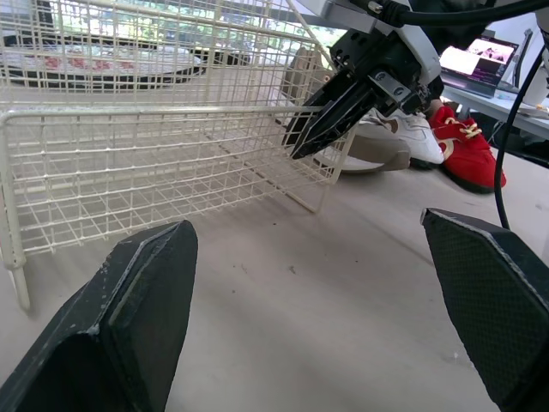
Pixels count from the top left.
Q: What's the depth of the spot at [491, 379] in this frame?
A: 7.0 centimetres
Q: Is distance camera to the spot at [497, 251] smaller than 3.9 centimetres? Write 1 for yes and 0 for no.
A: 0
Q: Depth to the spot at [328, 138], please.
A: 26.4 centimetres
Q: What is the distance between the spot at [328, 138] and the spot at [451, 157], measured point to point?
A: 30.5 centimetres
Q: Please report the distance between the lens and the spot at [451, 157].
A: 48.5 centimetres
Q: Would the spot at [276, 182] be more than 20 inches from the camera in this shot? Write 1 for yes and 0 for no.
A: 0
